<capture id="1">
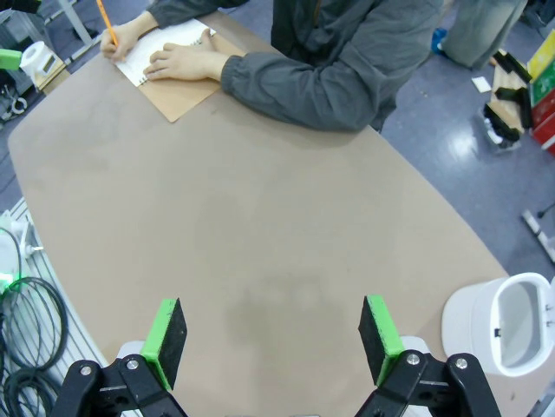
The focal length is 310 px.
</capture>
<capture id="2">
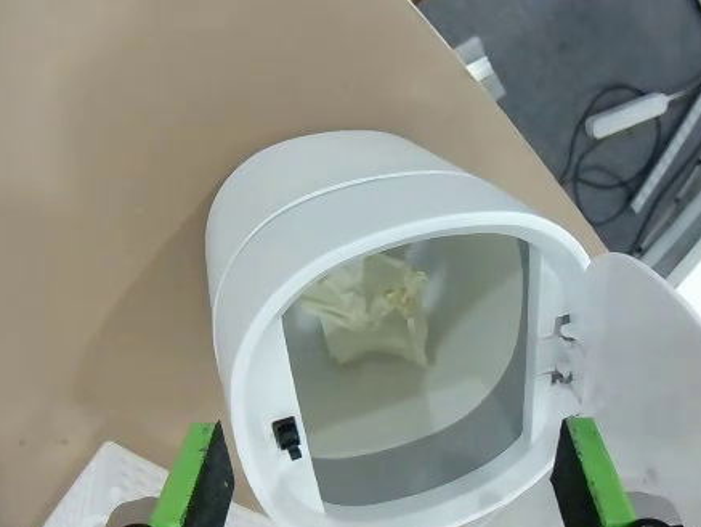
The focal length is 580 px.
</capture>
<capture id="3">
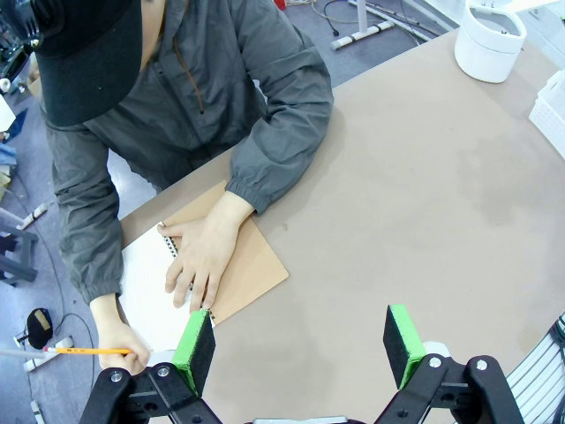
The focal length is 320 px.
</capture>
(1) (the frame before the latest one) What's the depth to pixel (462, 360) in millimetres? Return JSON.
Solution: {"estimate_mm": 282}
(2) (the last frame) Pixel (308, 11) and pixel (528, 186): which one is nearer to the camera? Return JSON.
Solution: {"estimate": "pixel (528, 186)"}
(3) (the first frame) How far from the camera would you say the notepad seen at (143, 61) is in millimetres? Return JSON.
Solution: {"estimate_mm": 580}
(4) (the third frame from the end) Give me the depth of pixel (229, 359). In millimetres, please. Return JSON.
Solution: {"estimate_mm": 420}
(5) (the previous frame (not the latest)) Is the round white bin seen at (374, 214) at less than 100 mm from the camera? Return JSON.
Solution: {"estimate": false}
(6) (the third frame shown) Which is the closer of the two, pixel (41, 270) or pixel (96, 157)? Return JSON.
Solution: {"estimate": "pixel (96, 157)"}
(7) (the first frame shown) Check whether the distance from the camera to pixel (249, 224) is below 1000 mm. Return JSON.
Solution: {"estimate": true}
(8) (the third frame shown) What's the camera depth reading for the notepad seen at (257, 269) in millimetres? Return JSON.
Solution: {"estimate_mm": 487}
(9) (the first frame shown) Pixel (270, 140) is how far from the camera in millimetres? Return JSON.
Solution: {"estimate_mm": 517}
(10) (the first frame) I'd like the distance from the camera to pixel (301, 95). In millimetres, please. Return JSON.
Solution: {"estimate_mm": 461}
